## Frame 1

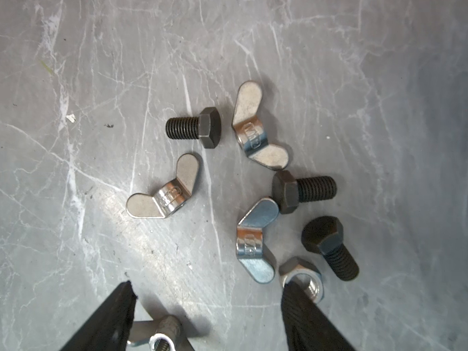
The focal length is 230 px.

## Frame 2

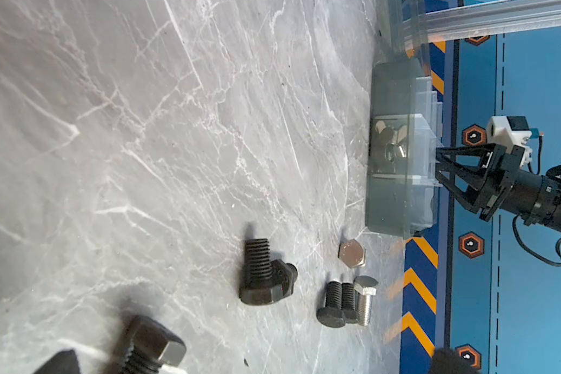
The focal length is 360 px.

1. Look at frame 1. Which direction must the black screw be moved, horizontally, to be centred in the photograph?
left
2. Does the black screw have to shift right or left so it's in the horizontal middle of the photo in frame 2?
right
